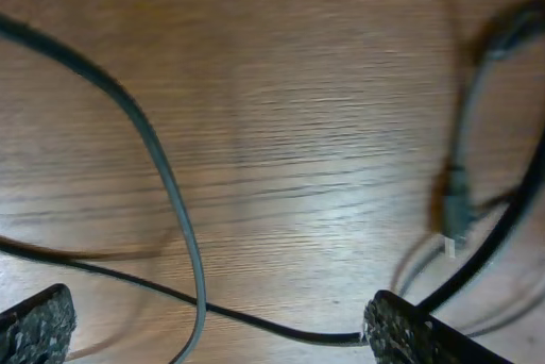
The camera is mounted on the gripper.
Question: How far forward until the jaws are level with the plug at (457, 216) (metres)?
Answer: ~0.080m.

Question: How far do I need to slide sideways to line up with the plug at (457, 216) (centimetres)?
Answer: 11.8cm to the right.

